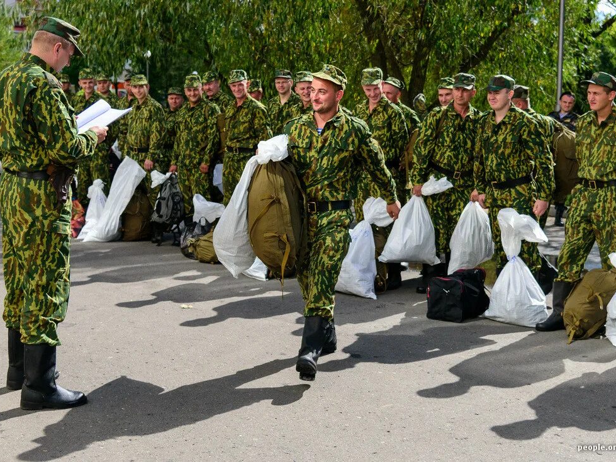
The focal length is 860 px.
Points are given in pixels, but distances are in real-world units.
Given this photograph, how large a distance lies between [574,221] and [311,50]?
986 centimetres

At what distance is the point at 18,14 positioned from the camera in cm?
1791

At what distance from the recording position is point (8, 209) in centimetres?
479

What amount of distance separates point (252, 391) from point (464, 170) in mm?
3909

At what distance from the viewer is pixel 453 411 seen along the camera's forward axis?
492cm

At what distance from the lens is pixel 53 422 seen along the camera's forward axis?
471 centimetres

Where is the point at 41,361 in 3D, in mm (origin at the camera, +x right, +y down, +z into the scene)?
(-1502, 737, 4864)

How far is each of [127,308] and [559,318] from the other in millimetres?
3664

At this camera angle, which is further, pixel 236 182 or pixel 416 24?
pixel 416 24

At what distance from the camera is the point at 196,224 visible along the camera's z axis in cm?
1066

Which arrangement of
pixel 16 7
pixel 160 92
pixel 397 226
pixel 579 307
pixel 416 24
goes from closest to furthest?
pixel 579 307, pixel 397 226, pixel 416 24, pixel 16 7, pixel 160 92

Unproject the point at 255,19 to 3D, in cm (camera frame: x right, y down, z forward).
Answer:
(-93, -378, 1539)

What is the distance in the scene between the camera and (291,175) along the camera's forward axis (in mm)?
5544

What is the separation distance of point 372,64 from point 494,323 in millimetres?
9269

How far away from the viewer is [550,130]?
7673mm

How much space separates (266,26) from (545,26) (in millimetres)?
5496

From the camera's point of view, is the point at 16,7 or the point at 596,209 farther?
the point at 16,7

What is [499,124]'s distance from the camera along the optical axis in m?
7.41

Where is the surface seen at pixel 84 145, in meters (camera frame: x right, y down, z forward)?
(-1.23, -0.47, 4.75)

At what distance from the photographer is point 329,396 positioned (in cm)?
519

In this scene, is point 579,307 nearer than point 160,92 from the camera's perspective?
Yes

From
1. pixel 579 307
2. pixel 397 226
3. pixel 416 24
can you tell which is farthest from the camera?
pixel 416 24

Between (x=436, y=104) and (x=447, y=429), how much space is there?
11265mm
